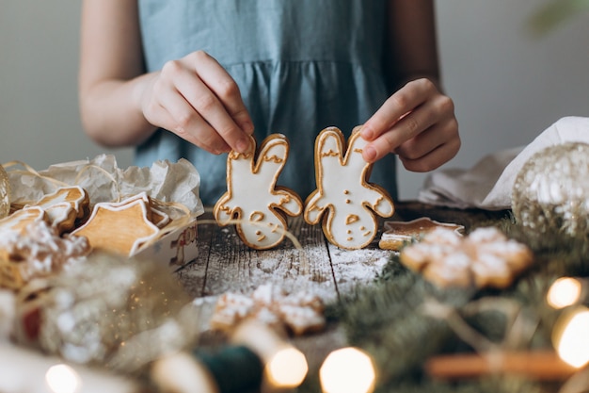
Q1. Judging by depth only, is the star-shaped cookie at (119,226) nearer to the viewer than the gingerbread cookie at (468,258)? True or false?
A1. false

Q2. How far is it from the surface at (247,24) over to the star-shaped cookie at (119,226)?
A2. Roughly 33.8 cm in a straight line.

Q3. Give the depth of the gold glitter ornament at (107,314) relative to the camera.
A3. I'd say 55.3 cm.

